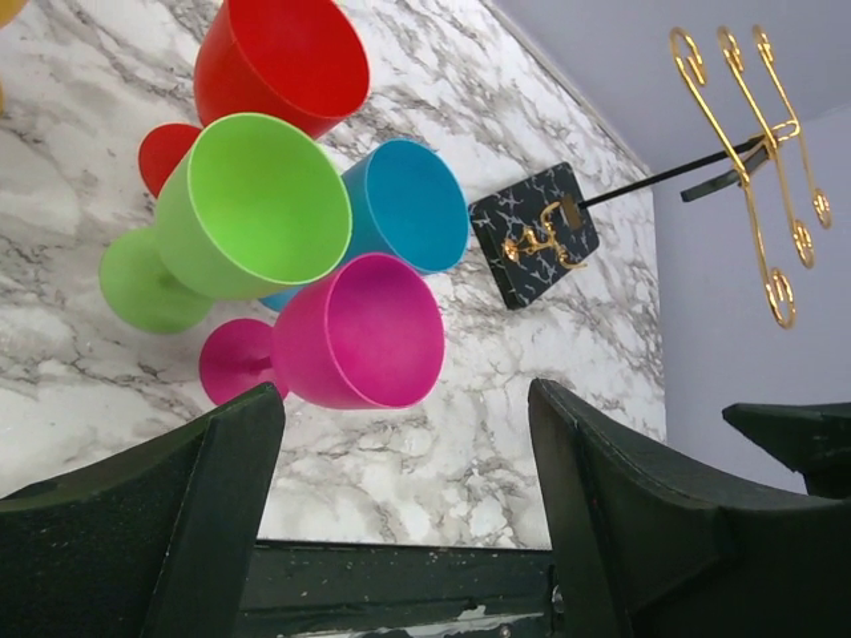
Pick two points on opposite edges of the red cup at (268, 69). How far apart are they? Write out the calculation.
Actual size ≈ 9.3 cm
Edges: (196, 69), (368, 69)
Size in pixels = 368 - 196 = 172 px
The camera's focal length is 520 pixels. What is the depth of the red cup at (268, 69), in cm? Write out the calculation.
Depth = focal length · actual size / size in pixels = 520 · 9.3 / 172 = 28.1 cm
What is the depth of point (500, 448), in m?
0.580
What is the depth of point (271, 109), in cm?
26.0
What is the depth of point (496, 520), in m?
0.554
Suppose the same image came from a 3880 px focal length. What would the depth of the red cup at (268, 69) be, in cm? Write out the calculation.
Depth = focal length · actual size / size in pixels = 3880 · 9.3 / 172 = 209.8 cm
